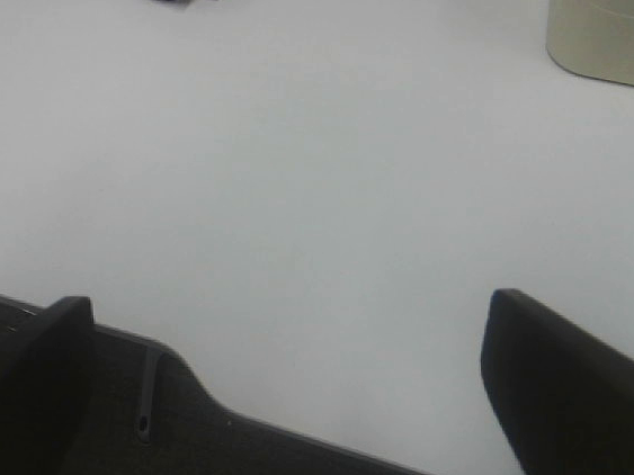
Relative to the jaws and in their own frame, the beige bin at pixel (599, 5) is 9.0 in to the right, 1.9 in up and 12.4 in forward.
